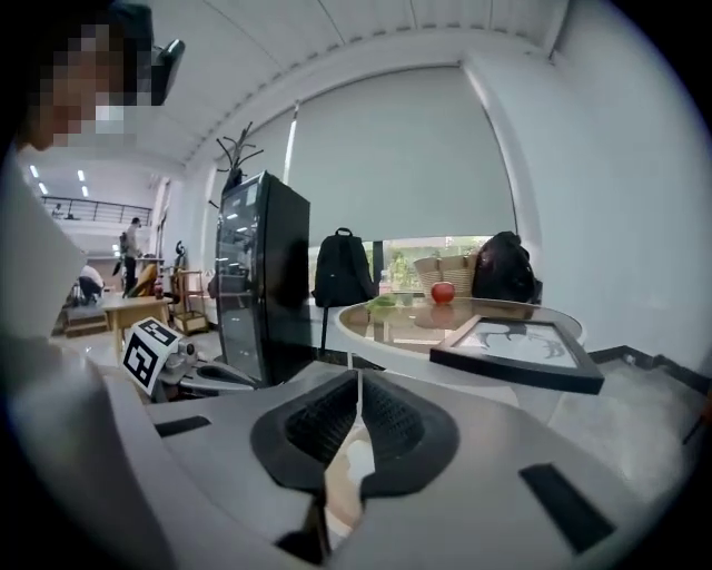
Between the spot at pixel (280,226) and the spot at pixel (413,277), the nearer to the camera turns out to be the spot at pixel (280,226).
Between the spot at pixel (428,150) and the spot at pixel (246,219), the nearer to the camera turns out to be the spot at pixel (246,219).
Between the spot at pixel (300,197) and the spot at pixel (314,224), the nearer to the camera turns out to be the spot at pixel (300,197).
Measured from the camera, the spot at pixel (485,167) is 82 centimeters away.
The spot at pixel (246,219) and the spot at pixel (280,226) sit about 17 centimeters from each other.
